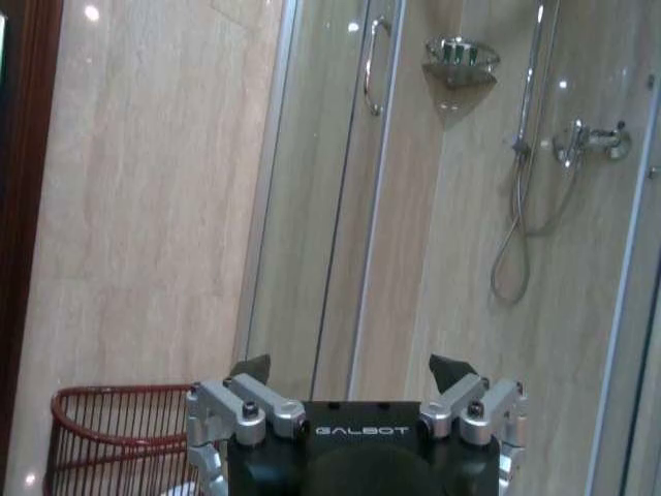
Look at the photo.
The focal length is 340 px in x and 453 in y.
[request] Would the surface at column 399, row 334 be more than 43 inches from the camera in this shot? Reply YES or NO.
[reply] YES
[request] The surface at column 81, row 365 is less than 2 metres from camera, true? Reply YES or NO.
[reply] YES
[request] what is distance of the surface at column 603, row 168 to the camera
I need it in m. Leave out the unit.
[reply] 1.049
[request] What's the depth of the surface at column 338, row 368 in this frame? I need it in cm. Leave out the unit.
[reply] 70.9
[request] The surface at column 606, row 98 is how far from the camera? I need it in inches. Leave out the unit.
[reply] 41.9
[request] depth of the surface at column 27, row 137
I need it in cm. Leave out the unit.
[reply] 71.1
